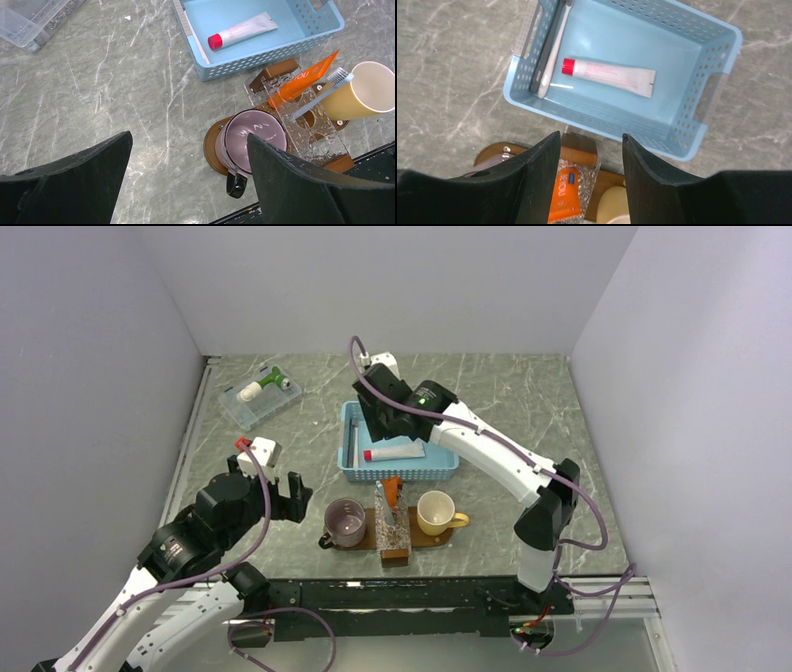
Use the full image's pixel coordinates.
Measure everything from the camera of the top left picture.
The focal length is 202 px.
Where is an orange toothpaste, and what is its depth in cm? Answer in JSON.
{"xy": [303, 80], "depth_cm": 27.4}
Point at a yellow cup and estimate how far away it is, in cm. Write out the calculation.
Location: (368, 84)
Edge pixels: (352, 69), (363, 118)
Size in the image = √((363 - 352)² + (118 - 69)²) = 50 px
Real size ≈ 7.7 cm
Distance = focal length × real size / size in the image = 202 × 7.7 / 50 = 31.1 cm
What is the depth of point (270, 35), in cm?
44.8
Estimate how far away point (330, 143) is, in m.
0.310
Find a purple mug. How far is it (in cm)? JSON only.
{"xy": [237, 135], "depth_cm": 34.5}
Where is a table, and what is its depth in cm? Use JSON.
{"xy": [93, 84], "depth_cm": 38.1}
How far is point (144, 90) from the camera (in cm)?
38.9
